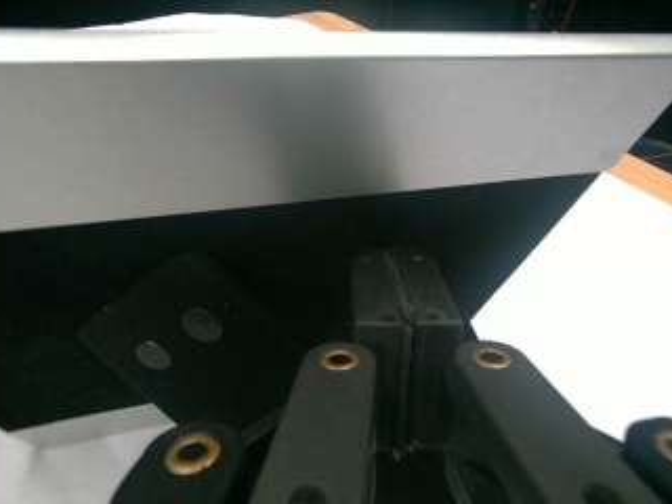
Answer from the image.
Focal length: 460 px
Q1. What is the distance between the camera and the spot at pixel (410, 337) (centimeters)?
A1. 8.0 cm.

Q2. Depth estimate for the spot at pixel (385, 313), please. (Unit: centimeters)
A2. 8.1 cm.

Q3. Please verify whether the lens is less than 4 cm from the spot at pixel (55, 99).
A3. No.

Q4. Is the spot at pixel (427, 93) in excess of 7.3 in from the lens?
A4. No.

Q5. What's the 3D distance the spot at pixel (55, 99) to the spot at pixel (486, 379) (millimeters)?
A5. 78 mm.

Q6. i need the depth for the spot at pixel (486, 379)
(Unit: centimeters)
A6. 6.5 cm.

